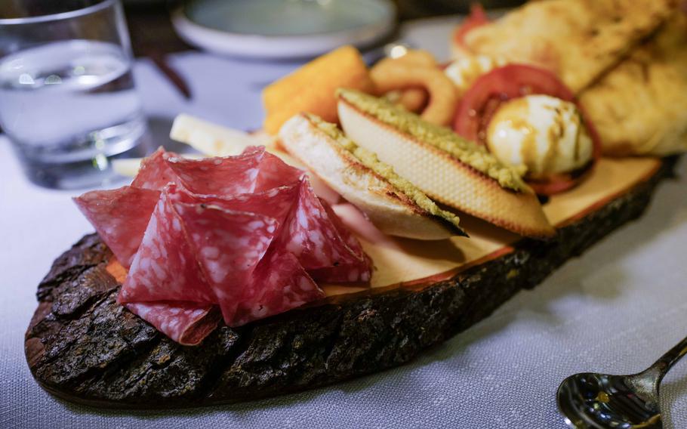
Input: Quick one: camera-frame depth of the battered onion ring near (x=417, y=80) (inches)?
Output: 17.5 in.
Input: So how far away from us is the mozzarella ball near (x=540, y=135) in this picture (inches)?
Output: 15.4 in.
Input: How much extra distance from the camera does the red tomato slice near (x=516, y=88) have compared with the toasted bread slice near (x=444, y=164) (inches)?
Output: 2.5 in.
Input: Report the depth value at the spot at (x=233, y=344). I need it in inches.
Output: 12.5 in.
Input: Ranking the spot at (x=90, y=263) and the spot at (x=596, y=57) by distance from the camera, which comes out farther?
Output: The spot at (x=596, y=57).
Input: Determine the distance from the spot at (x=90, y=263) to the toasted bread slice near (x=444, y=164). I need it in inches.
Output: 6.3 in.
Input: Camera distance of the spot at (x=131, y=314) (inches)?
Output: 12.6 in.
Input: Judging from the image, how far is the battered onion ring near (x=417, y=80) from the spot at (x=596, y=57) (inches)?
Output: 4.1 in.
